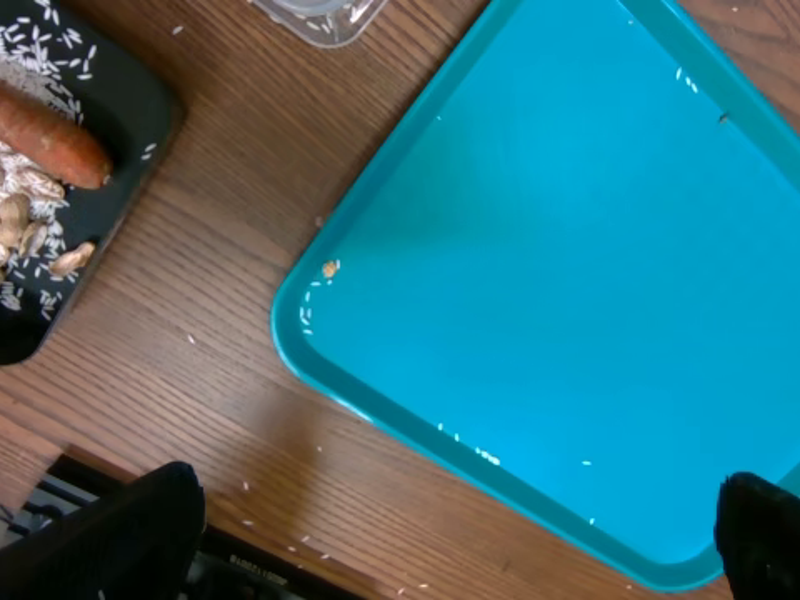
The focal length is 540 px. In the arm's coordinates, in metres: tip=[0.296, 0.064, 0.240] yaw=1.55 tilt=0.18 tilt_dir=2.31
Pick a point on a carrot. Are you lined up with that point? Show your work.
Carrot: at (44, 135)
Spot straight below the gripper: (409, 224)
Error right in the image ≈ -0.175 m
Error up in the image ≈ 0.052 m
Image right, in the arm's axes = (cos(yaw), sin(yaw)) = (cos(1.55), sin(1.55)) = (0.021, 1.000)
Image up, in the arm's axes = (-sin(yaw), cos(yaw)) = (-1.000, 0.021)
Move = error right × image right + error up × image up = -0.175 × (0.021, 1.000) + 0.052 × (-1.000, 0.021) = (-0.056, -0.174) m
Goal = tip + move = (0.296, 0.064) + (-0.056, -0.174) = (0.240, -0.110) m
Length of the move = √((-0.056)² + (-0.174)²) = 0.183 m
Lined up (within 0.02 m)? 0.183 ≥ 0.02, so no
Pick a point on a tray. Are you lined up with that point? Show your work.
Tray: at (624, 315)
Spot straight below the gripper: (409, 224)
Error right in the image ≈ 0.141 m
Error up in the image ≈ -0.064 m
Image right, in the arm's axes = (cos(yaw), sin(yaw)) = (cos(1.55), sin(1.55)) = (0.021, 1.000)
Image up, in the arm's axes = (-sin(yaw), cos(yaw)) = (-1.000, 0.021)
Move = error right × image right + error up × image up = 0.141 × (0.021, 1.000) + (-0.064) × (-1.000, 0.021) = (0.067, 0.140) m
Goal = tip + move = (0.296, 0.064) + (0.067, 0.140) = (0.363, 0.204) m
Length of the move = √(0.067² + 0.140²) = 0.155 m
Lined up (within 0.02 m)? 0.155 ≥ 0.02, so no
